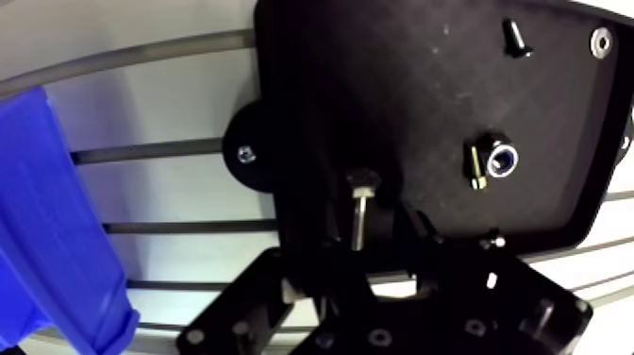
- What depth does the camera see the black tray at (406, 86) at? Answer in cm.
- 15.2 centimetres
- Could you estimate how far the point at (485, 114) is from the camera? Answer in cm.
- 15.8 centimetres
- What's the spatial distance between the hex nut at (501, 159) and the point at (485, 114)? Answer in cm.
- 2.4 centimetres
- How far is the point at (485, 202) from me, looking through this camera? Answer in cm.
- 18.5 centimetres
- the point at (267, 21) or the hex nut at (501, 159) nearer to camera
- the point at (267, 21)
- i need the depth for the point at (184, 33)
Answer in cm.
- 14.2 centimetres
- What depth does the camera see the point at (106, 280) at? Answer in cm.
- 19.2 centimetres
